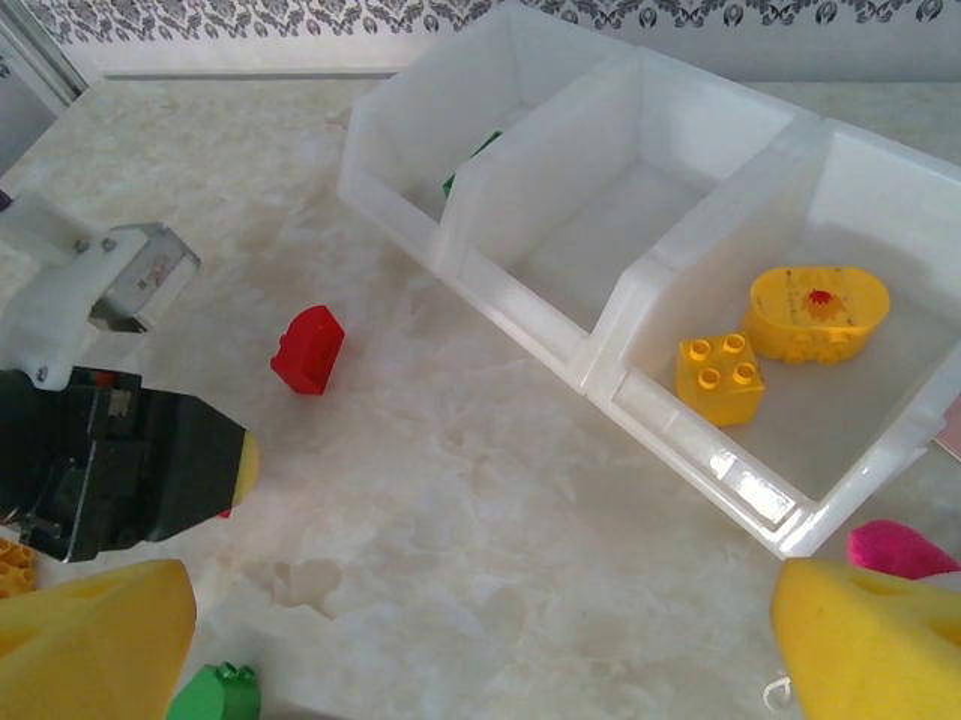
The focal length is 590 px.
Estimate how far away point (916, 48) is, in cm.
39.9
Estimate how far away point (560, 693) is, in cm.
25.8
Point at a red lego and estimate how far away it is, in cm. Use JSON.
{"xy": [308, 350], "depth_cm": 35.2}
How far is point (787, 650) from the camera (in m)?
0.092
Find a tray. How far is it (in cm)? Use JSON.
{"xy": [601, 353], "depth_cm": 28.7}
